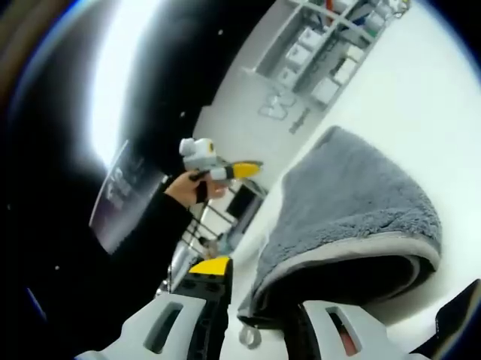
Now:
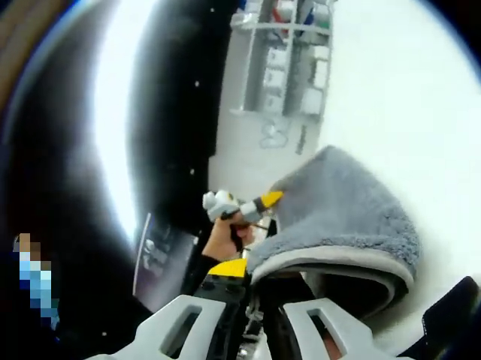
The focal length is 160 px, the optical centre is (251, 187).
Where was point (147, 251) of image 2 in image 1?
[113, 180]
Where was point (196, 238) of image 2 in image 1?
[166, 177]
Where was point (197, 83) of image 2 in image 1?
[220, 32]
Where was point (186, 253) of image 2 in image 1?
[151, 190]
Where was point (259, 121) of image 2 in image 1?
[266, 89]
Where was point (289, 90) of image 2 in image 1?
[308, 71]
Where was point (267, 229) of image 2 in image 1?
[235, 193]
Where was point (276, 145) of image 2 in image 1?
[273, 116]
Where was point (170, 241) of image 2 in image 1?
[139, 174]
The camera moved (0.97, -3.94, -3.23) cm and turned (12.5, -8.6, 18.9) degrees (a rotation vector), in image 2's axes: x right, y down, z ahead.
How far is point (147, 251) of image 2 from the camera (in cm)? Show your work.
Match in image 1: (113, 180)
Lens distortion: too large to triangulate
Estimated depth ≈ 69.4 cm
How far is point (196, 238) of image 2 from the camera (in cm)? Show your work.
Match in image 1: (166, 177)
Lens distortion: too large to triangulate
Estimated depth ≈ 68.0 cm
